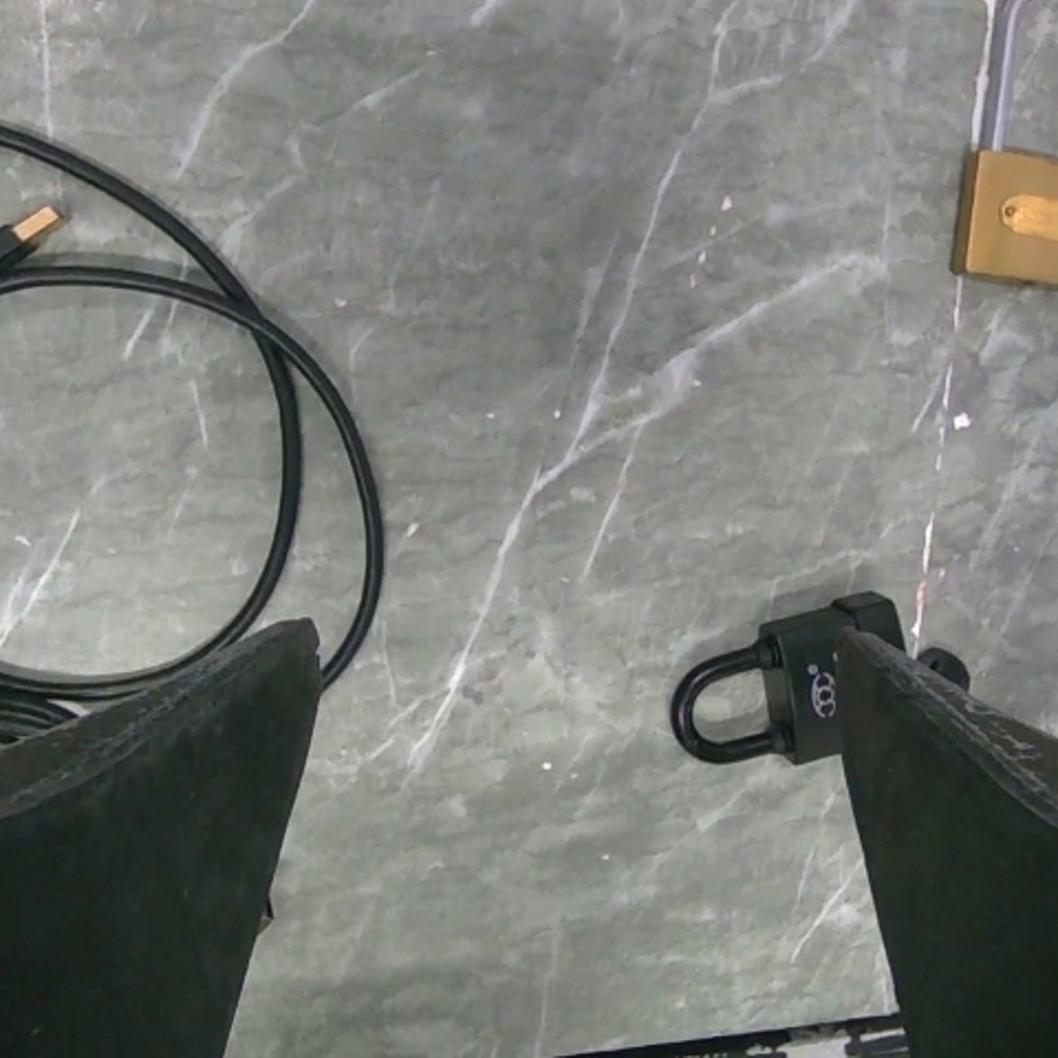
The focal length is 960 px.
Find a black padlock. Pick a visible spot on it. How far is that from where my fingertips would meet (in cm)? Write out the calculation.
Where the fingertips would meet: at (573, 647), depth: about 14.9 cm
Black padlock: at (792, 651), depth: about 34.1 cm
Ahead = object depth - fingertip depth = 34.1 - 14.9 = 19.2 cm
Right of the fingertips: about 7.0 cm
Down from the fingertips: about 2.4 cm
Straight-line distance = sqrt(ahead^2 + right^2 + down^2) = sqrt(19.2^2 + 7.0^2 + 2.4^2) = 20.6 cm
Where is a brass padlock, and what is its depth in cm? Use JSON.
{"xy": [1032, 192], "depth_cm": 35.4}
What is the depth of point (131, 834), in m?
0.09
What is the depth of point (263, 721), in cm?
12.8
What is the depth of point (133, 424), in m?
0.29
